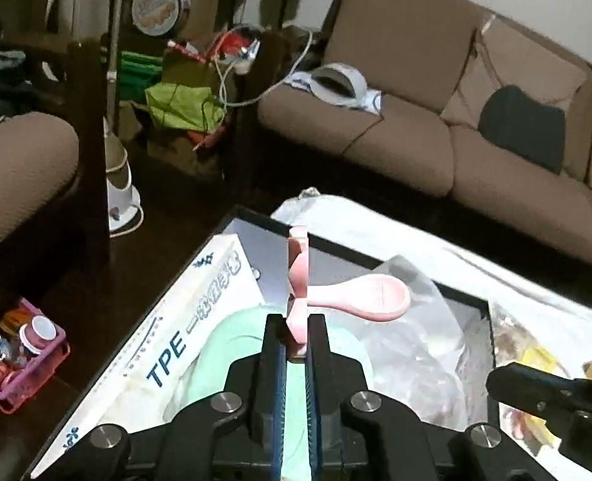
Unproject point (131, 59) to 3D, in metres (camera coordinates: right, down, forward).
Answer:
(-0.666, -0.731, 1.344)

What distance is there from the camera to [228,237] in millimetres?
349

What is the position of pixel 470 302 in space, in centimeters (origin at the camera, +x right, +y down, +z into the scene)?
(18.2, 6.5, 37.1)

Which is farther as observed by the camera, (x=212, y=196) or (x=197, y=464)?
(x=212, y=196)

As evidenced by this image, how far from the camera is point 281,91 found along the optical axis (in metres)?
1.113

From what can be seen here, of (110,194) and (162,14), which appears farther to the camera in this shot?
(162,14)

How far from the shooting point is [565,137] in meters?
1.315

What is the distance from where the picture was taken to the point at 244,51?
1207mm

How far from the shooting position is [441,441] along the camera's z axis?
71mm

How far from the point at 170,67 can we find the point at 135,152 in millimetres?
381

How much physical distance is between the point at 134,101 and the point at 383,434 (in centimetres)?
159.8

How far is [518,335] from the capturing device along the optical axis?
1.508ft

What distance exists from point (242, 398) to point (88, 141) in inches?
31.54

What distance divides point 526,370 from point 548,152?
145.2 cm

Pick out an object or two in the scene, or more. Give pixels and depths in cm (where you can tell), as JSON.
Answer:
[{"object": "black-rimmed container", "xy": [422, 272]}, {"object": "pink basket", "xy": [18, 355], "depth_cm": 59.3}, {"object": "pink flower-shaped clip", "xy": [298, 264]}, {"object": "brown sofa", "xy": [515, 185], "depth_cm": 106.6}]

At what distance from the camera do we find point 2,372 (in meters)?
0.549

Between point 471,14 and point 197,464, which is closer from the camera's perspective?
point 197,464

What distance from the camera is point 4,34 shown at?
58.2 centimetres
